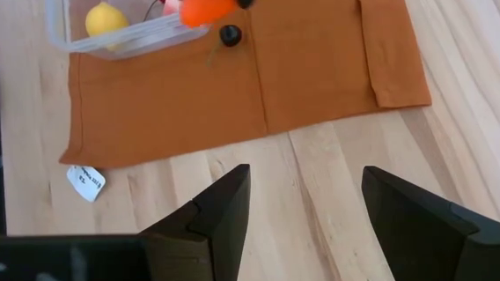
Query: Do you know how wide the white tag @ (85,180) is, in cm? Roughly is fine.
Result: 3
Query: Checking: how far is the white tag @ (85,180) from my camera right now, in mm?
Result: 309
